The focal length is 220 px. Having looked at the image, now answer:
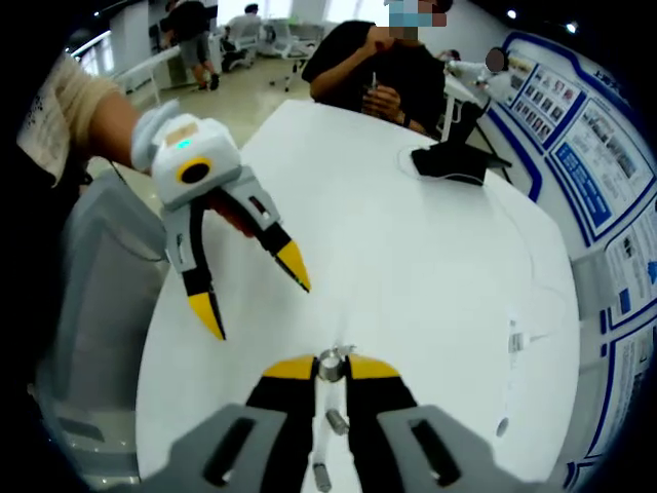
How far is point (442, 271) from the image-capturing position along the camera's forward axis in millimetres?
314

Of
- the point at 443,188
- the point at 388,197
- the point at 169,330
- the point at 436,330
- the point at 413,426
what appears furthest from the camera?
the point at 443,188

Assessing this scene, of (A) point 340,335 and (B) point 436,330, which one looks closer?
(A) point 340,335

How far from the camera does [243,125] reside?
156.2 cm

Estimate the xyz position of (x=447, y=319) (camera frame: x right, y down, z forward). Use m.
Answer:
(0.171, 0.098, 0.279)

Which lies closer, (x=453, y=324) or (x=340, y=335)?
(x=340, y=335)

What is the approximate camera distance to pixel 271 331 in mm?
235

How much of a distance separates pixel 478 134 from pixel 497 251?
354.6cm

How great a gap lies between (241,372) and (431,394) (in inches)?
9.71

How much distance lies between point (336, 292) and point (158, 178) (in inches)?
9.04

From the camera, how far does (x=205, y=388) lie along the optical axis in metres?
0.187

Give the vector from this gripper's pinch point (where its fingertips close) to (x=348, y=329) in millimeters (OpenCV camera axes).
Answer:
(16, 30, 127)

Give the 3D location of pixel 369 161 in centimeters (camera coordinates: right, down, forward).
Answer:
(7.3, -18.3, 39.8)

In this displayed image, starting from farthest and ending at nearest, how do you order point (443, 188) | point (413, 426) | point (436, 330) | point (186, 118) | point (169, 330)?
point (443, 188) > point (436, 330) > point (169, 330) > point (186, 118) > point (413, 426)

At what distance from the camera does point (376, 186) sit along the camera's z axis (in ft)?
1.210

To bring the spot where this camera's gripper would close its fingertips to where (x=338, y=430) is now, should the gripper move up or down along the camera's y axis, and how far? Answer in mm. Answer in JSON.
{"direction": "down", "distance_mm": 103}

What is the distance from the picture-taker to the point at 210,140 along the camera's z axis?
0.374ft

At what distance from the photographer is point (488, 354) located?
0.862ft

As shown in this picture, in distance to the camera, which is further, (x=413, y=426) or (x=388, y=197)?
(x=388, y=197)

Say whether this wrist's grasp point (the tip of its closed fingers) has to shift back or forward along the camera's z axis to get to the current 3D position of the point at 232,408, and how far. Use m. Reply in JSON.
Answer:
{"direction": "back", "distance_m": 0.075}

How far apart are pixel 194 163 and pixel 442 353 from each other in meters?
0.352

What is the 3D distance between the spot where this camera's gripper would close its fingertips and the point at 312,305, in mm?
136

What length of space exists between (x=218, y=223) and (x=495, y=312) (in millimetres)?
486

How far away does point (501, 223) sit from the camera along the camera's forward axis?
1.355 feet

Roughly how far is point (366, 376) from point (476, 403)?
0.318 m

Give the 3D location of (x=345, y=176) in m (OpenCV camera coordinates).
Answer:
(0.024, -0.138, 0.366)

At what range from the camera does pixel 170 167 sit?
105 millimetres
